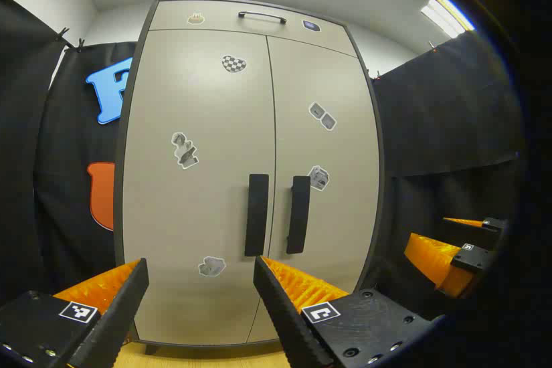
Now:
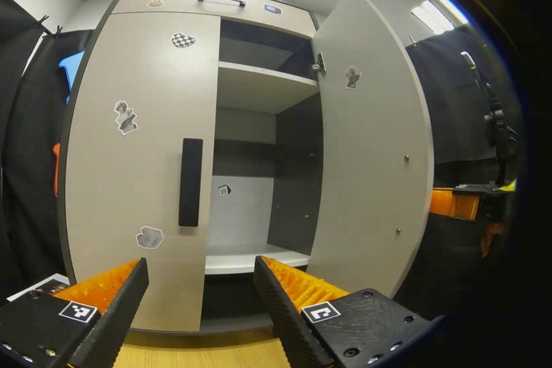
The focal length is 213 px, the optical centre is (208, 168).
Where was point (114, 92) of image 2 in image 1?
[167, 121]
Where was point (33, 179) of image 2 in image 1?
[68, 199]
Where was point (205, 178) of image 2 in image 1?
[270, 211]
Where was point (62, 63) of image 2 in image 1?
[89, 79]
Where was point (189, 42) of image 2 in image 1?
[240, 66]
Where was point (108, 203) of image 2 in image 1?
[170, 237]
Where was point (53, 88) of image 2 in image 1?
[83, 105]
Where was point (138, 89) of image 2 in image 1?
[195, 119]
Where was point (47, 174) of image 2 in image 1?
[82, 194]
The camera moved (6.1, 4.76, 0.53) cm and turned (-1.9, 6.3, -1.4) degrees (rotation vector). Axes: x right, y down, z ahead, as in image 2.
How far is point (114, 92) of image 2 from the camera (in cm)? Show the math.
Same point in image 1: (167, 121)
Lens distortion: too large to triangulate
Depth ≈ 31.1 cm
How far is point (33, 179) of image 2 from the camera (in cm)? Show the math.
Same point in image 1: (68, 199)
Lens distortion: too large to triangulate
Depth ≈ 61.3 cm
